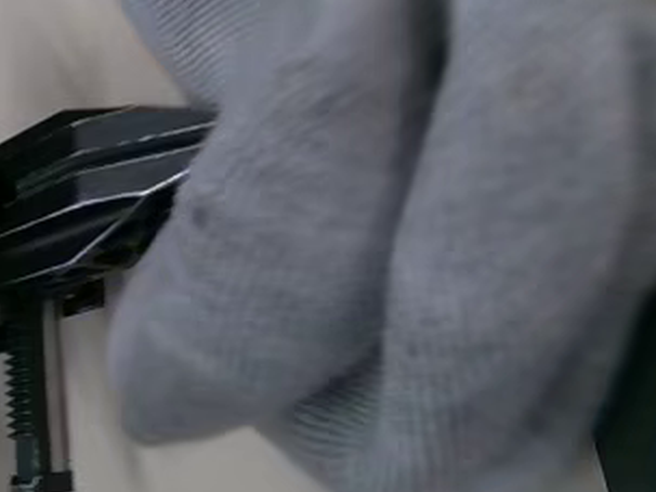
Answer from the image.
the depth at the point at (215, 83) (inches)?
4.5 inches

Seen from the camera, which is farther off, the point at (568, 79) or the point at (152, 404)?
the point at (152, 404)

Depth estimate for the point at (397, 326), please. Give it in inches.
3.1 inches

